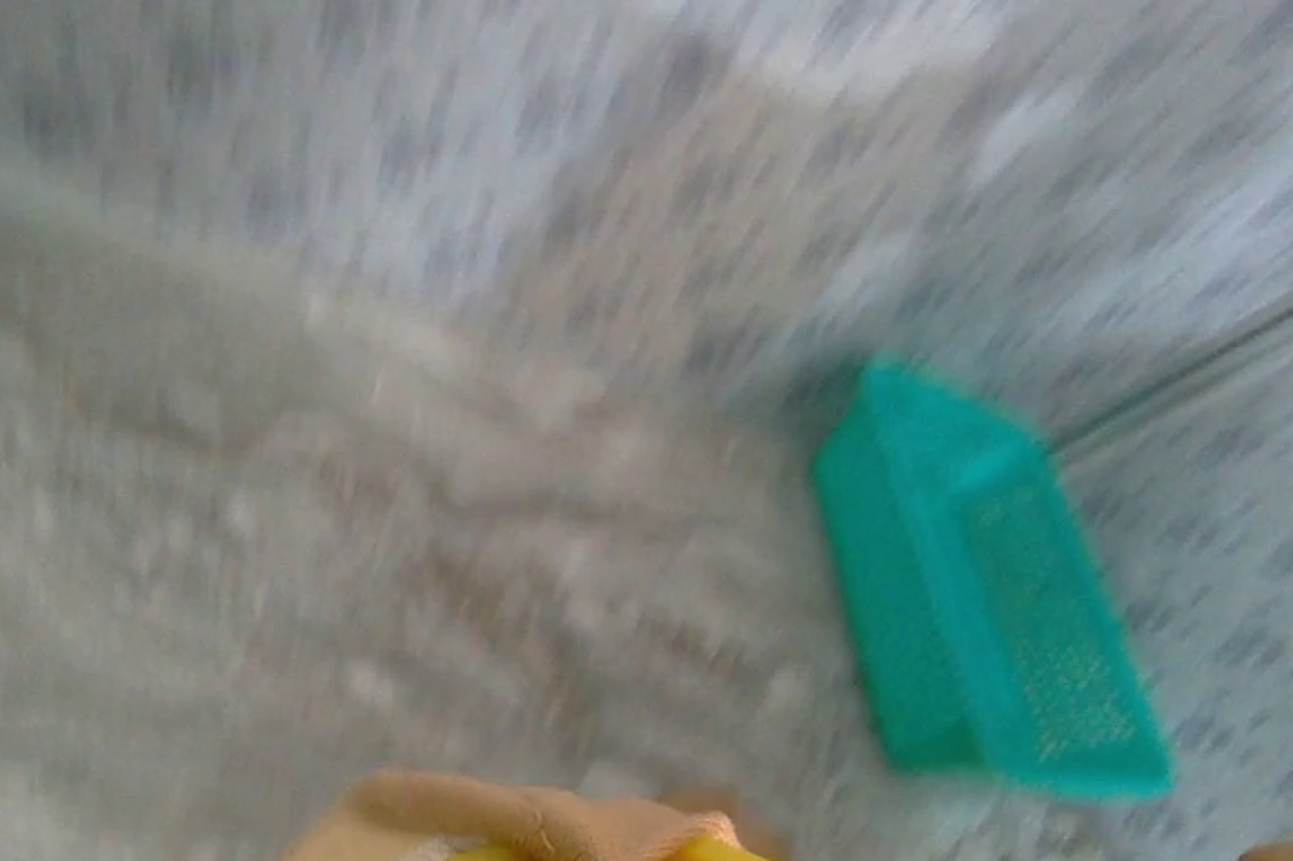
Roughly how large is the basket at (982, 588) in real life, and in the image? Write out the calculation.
Actual size: about 34.3 cm
Opposite edges: (881, 362), (1042, 789)
Size in pixels = sqrt((1042 - 881)^2 + (789 - 362)^2) = 456 px
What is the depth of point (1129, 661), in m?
0.724
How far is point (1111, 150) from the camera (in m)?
0.573
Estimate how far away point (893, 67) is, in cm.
49.8
